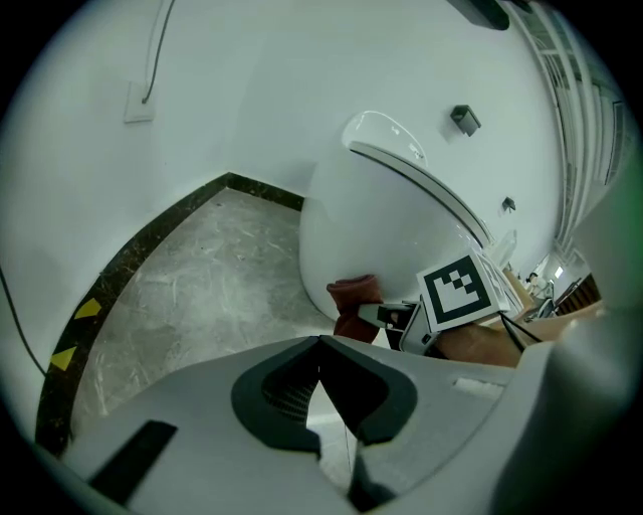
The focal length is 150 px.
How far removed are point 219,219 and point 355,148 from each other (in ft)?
1.90

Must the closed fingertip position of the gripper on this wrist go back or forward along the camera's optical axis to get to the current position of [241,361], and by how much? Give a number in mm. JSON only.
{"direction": "back", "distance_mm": 44}

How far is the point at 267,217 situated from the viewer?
71.9 cm

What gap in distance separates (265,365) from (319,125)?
3.048 ft

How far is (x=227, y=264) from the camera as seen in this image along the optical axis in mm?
432

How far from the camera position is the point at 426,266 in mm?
205

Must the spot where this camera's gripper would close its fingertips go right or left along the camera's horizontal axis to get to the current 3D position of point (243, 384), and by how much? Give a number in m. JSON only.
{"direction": "left", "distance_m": 0.040}

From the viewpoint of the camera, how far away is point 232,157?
2.214 feet

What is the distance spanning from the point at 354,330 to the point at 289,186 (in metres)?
0.83

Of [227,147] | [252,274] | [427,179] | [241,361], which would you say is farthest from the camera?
[227,147]

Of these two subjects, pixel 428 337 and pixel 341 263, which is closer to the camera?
pixel 428 337

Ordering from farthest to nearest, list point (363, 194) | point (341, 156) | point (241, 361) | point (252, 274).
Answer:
point (252, 274) > point (341, 156) > point (363, 194) > point (241, 361)

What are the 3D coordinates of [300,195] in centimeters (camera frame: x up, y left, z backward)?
(38.0, 12.2, -86.4)

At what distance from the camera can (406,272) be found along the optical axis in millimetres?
221

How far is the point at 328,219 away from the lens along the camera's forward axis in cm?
30.3

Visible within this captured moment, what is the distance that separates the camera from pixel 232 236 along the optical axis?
52.2 cm

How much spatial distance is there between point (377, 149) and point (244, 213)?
64.4cm

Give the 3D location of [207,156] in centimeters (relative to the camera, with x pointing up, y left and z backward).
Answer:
(43.3, 47.9, -47.7)

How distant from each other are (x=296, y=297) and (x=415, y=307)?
37.2cm

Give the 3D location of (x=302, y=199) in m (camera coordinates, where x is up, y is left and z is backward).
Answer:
(0.359, 0.111, -0.877)

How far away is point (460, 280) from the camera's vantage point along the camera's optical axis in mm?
108

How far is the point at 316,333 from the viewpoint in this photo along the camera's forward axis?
1.320 ft

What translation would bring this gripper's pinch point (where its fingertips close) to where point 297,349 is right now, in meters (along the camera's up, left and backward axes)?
(-0.003, 0.022, 0.024)

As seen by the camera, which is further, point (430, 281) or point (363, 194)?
point (363, 194)

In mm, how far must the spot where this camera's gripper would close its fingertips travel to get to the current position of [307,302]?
369

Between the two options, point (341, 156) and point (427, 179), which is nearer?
point (427, 179)

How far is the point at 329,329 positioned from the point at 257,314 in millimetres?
208
